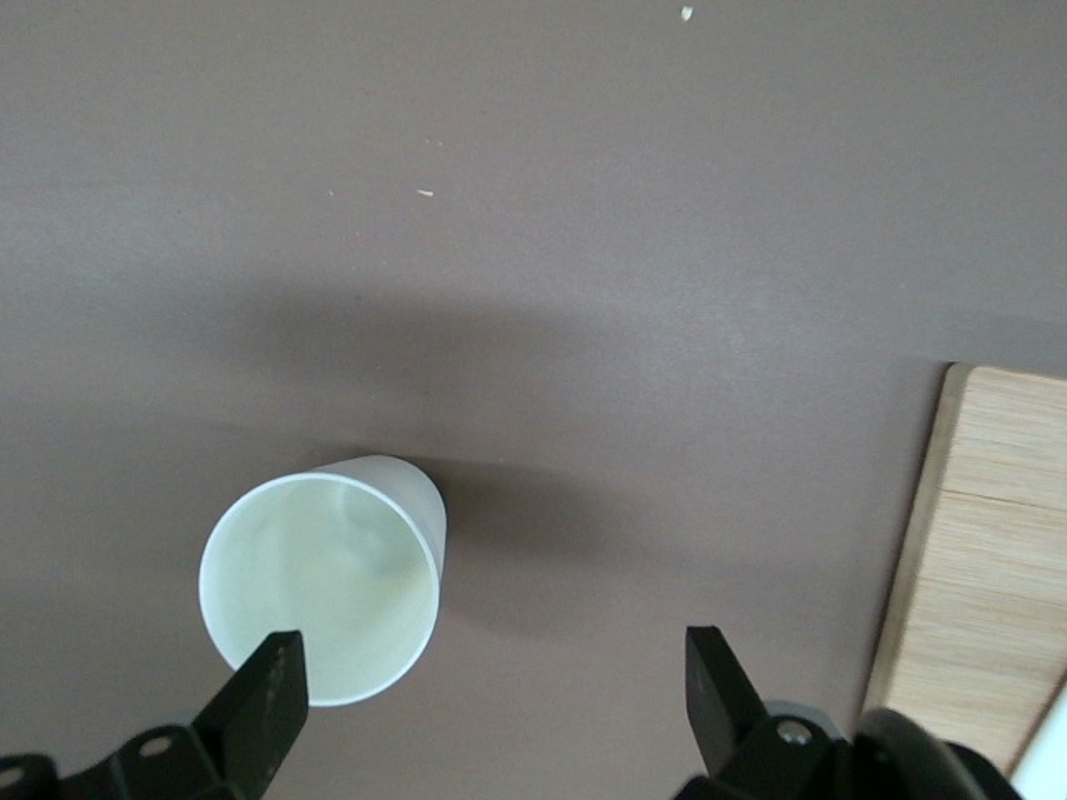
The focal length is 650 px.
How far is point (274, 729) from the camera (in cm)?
13.1
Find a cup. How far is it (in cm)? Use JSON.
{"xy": [327, 554], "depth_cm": 27.3}
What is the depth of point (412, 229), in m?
0.266
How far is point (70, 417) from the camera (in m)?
0.278
